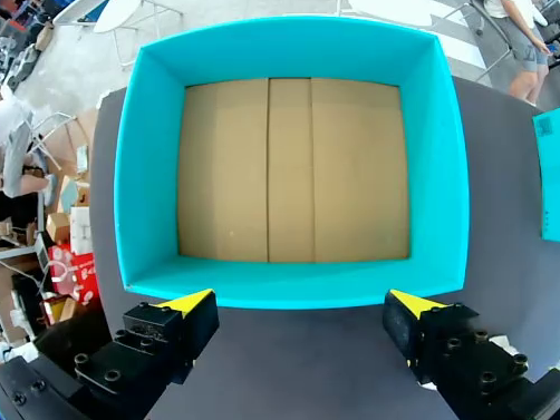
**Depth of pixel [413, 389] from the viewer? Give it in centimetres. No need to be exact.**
33 centimetres

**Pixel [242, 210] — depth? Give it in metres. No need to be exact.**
0.34 metres

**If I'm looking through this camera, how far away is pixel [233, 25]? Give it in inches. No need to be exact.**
8 inches

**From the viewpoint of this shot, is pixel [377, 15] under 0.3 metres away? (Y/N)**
N

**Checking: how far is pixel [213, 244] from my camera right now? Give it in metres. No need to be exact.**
0.34 metres

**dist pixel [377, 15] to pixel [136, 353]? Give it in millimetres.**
1018 millimetres

